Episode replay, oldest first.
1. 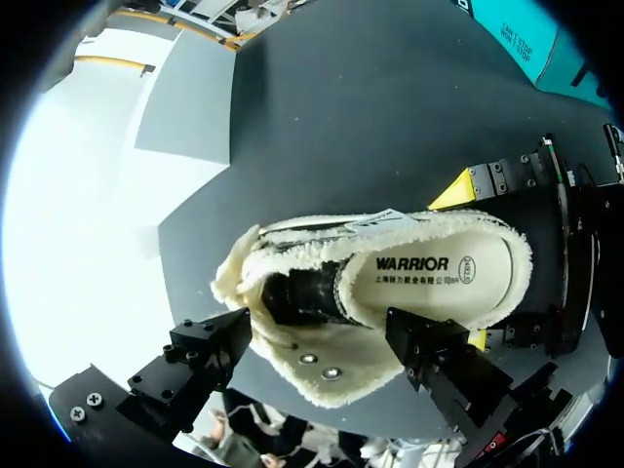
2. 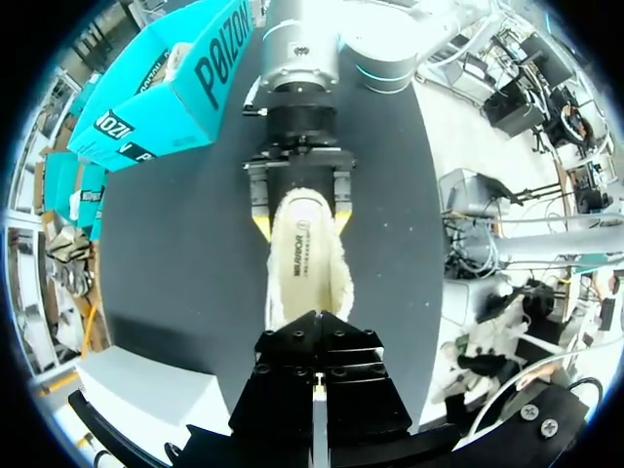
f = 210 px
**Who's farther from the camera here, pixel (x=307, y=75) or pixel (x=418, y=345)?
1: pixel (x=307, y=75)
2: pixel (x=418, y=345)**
2

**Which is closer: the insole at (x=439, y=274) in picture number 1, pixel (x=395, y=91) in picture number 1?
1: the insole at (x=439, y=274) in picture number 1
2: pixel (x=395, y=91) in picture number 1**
1

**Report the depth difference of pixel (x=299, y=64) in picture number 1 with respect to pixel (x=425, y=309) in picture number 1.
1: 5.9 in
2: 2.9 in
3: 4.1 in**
2

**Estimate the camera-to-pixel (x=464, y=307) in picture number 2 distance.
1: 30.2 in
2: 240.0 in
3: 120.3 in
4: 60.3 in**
1

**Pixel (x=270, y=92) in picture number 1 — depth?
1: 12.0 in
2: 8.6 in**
2

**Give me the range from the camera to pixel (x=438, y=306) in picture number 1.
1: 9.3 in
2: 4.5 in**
2

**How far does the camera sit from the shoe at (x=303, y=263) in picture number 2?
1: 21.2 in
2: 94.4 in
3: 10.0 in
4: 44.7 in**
3

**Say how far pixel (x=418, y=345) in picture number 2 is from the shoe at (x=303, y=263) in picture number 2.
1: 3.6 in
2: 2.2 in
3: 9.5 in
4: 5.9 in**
3

